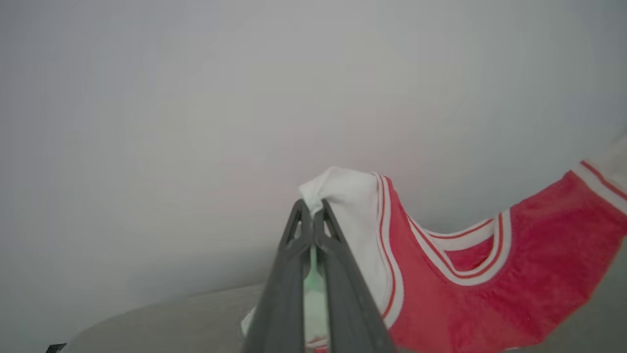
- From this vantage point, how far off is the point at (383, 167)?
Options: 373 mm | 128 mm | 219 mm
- 373 mm
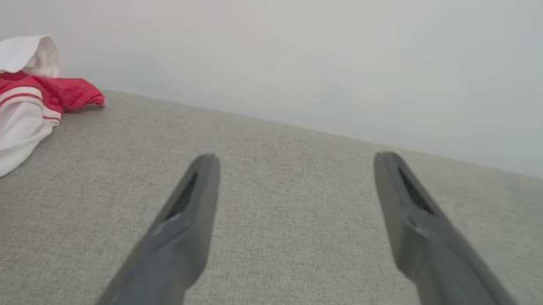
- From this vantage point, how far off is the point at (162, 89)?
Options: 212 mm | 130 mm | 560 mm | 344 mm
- 560 mm
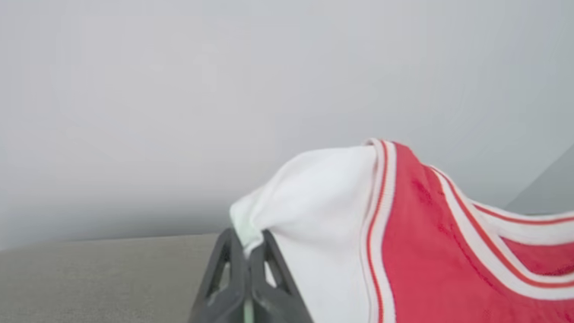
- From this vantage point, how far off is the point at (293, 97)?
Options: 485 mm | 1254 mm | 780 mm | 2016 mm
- 485 mm
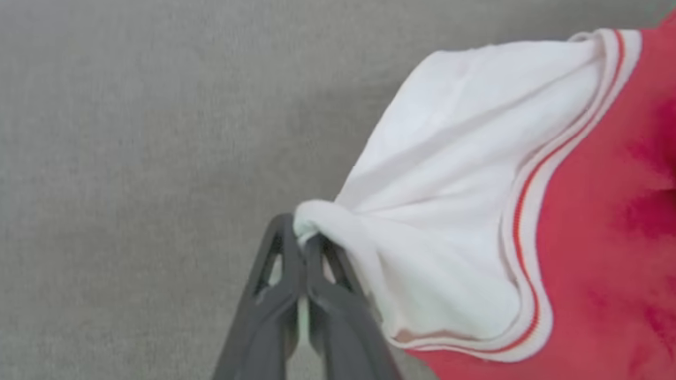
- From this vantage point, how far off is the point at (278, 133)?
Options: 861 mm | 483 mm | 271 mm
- 271 mm
